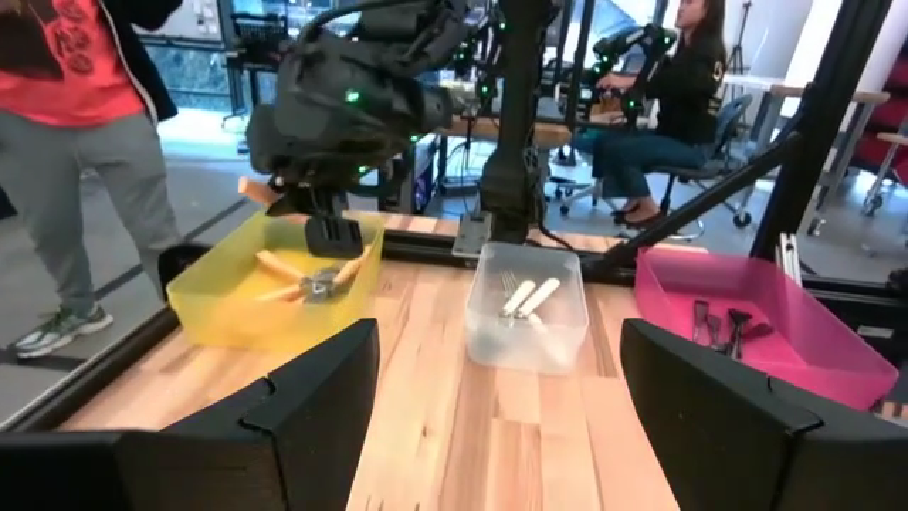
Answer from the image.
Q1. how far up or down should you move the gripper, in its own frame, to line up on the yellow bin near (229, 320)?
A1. In the gripper frame, the vertical correction needed to align with the yellow bin near (229, 320) is 6.4in down.

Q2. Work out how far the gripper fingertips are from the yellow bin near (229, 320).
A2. The yellow bin near (229, 320) is located 17.2in from the end effector's fingertips.

